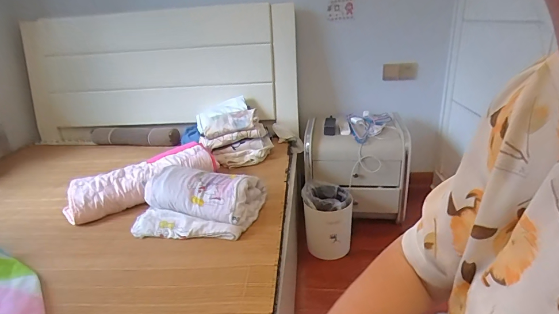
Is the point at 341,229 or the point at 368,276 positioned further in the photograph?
the point at 341,229

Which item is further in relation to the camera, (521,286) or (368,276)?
(368,276)

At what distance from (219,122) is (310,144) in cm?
43.9

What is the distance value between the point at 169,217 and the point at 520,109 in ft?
3.165

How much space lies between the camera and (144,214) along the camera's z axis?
1041 mm

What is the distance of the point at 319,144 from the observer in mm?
1584

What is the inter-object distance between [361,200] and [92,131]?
1540 mm

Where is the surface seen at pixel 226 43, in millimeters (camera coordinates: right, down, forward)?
(-277, -598, 1729)

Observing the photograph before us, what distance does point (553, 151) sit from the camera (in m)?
0.226

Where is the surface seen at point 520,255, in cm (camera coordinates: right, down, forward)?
(17.4, 7.1, 23.7)

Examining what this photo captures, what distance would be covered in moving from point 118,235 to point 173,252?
0.717 feet

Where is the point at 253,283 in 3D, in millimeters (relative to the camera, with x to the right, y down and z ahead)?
(-63, 302, 785)

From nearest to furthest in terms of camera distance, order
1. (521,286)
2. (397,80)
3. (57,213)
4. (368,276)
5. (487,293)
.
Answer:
1. (521,286)
2. (487,293)
3. (368,276)
4. (57,213)
5. (397,80)

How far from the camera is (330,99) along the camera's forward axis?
1800mm

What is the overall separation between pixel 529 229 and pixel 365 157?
132.2 centimetres

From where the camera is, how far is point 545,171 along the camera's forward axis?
9.06 inches

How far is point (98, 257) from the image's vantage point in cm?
93.6

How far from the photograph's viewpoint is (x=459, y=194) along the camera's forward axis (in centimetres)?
30.3

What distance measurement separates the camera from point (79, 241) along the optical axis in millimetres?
1014

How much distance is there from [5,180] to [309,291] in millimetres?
1466

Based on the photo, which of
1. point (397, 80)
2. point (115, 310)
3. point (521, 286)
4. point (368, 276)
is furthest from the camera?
point (397, 80)

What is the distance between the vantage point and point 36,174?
1.574 metres

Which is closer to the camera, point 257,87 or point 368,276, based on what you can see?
point 368,276
